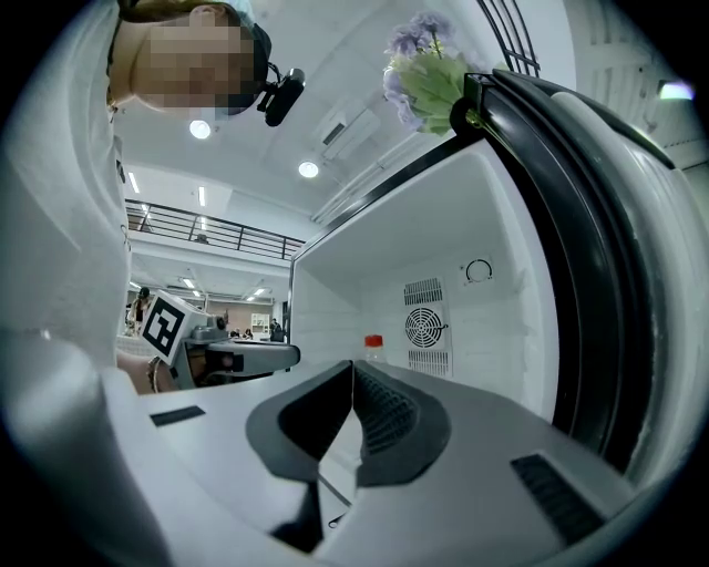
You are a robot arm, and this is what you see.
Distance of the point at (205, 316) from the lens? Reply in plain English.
0.18 m.
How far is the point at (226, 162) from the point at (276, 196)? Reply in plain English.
About 1.68 m apart.
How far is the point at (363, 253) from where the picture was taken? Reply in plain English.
That's 0.31 m.
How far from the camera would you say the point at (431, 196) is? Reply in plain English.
Approximately 0.16 m.
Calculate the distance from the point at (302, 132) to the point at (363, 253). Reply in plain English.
Approximately 4.09 m.
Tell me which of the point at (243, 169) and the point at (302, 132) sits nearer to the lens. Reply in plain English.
The point at (302, 132), by the look of it.
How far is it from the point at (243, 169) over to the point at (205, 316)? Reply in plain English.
Approximately 4.96 m.
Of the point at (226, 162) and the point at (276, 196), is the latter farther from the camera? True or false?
true
